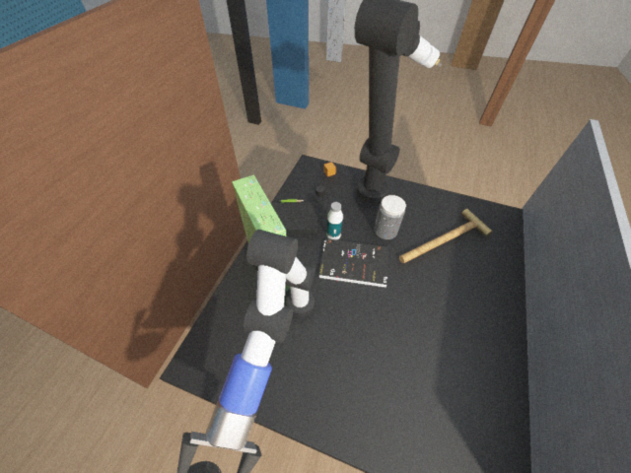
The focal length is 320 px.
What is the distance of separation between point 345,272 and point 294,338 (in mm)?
242

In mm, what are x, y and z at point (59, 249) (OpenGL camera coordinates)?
(-645, -34, -801)

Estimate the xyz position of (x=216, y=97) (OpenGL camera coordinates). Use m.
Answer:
(-0.380, 0.535, -1.218)

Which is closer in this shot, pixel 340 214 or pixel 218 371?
pixel 218 371

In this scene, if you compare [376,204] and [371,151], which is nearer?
[371,151]

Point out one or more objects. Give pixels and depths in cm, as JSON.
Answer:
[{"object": "hammer", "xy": [449, 236], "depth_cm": 102.0}, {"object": "bottle", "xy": [334, 222], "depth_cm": 96.6}, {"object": "book", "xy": [354, 263], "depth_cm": 96.3}, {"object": "jar", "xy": [389, 217], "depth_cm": 95.1}]

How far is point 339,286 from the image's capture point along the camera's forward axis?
0.935 meters

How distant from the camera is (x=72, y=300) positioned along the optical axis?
2.879ft

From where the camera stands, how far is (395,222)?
967 mm

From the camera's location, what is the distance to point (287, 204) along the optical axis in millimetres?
1102

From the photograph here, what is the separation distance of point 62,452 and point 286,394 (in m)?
1.088

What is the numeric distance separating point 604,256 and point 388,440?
0.594 m

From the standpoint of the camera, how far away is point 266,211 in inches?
29.23

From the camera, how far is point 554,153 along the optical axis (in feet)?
7.654

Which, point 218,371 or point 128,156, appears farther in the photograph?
point 128,156

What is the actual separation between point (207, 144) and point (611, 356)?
1.303 meters

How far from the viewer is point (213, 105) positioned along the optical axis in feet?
3.992

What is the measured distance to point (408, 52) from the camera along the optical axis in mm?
939
